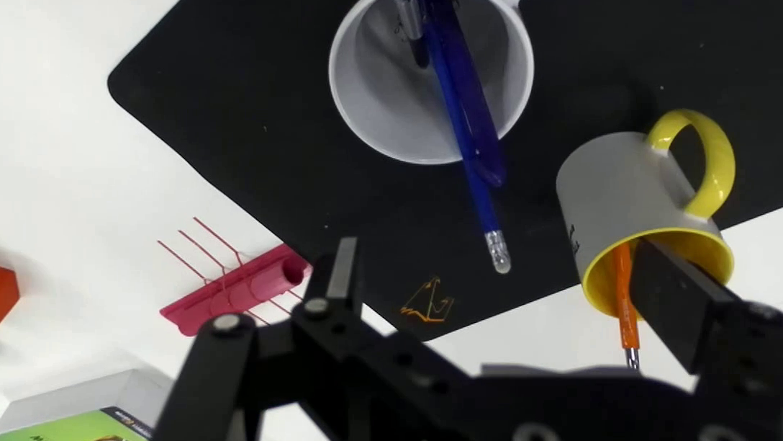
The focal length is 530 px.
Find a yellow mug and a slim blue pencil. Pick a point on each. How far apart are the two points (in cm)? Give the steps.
Yellow mug: pixel (625, 198), depth ≈ 29.3 cm
Slim blue pencil: pixel (467, 145), depth ≈ 22.2 cm
Offset in the image plane ≈ 9.9 cm
Depth offset = 29.3 − 22.2 = 7.1 cm
Straight-line distance = √(offset in the image plane² + depth offset²) = √(9.9² + 7.1²) = 12.2 cm
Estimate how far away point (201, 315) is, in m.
0.499
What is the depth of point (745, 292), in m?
0.442
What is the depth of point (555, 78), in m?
0.325
